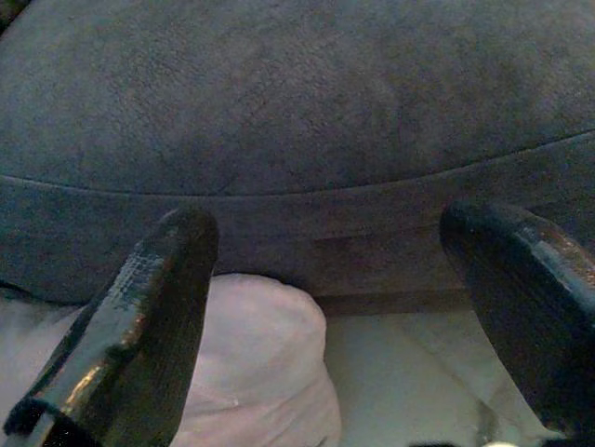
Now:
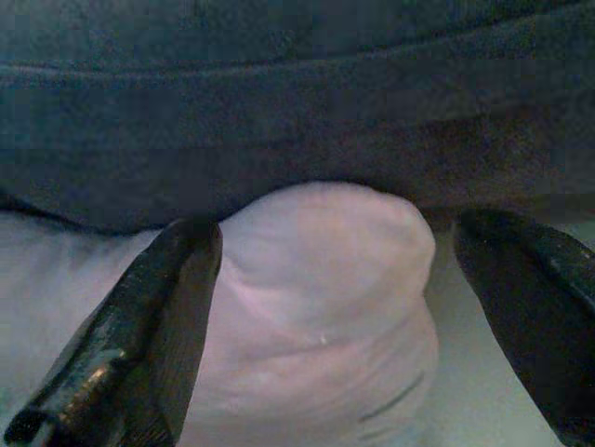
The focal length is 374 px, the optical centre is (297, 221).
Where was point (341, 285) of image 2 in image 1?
[252, 354]
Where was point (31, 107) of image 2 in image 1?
[24, 206]
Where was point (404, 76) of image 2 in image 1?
[295, 211]
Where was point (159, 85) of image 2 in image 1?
[127, 201]
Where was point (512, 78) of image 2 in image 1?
[363, 217]
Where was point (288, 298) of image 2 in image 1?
[210, 364]
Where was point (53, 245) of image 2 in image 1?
[4, 311]
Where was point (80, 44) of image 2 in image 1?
[74, 170]
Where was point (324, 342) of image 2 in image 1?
[237, 403]
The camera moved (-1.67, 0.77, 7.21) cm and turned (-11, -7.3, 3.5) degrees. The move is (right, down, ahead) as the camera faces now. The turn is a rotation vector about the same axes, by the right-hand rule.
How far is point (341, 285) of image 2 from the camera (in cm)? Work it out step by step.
Same point in image 1: (252, 354)
Lens distortion: small
Corrected for the turn = (252, 354) rotated by (11, 7.3, -3.5) degrees = (307, 278)
Disparity in x = 307 − 341 = -34 px
Pixels from centre = 307 − 297 = 10 px
Depth = (focal length × move right − pixels from centre × move ahead) / disparity = (374 × (-1.67) − 10 × 7.21) / (-34) = (-624.58 − 72.1) / (-34) = -696.68 / (-34) = 20.5 cm
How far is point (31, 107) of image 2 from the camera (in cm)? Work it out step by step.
Same point in image 1: (24, 206)
Lens distortion: small
Corrected for the turn = (24, 206) rotated by (11, 7.3, -3.5) degrees = (84, 151)
Disparity in x = 84 − 31 = 53 px
Pixels from centre = 84 − 297 = -213 px
Depth = (focal length × move right − pixels from centre × move ahead) / disparity = (374 × (-1.67) − (-213) × 7.21) / 53 = (-624.58 − (-1535.73)) / 53 = 911.15 / 53 = 17.2 cm
